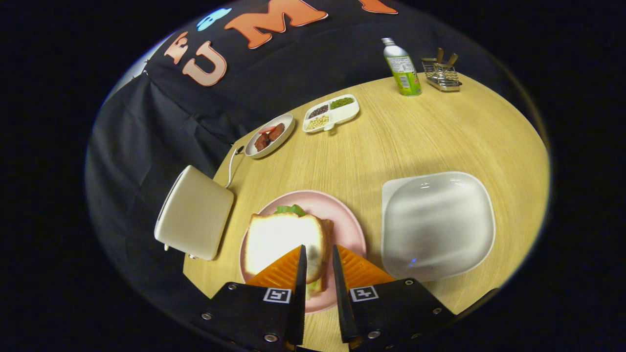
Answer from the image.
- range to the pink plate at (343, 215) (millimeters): 191
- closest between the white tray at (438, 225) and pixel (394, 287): pixel (394, 287)
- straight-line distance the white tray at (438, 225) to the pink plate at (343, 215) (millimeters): 115
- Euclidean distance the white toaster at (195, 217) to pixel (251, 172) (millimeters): 221
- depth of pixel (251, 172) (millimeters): 436
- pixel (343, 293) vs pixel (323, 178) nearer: pixel (343, 293)
